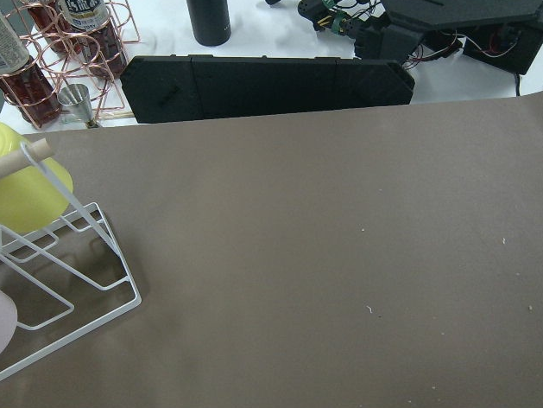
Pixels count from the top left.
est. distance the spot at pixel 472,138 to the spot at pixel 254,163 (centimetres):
27.0
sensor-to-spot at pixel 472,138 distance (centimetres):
49.2
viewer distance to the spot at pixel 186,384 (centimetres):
35.9
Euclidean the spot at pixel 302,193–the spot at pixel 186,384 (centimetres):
22.9
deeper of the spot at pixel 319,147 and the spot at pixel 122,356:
spot at pixel 319,147
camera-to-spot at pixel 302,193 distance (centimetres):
45.9
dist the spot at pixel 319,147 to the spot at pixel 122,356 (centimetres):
31.3
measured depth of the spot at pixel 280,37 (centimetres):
75.9
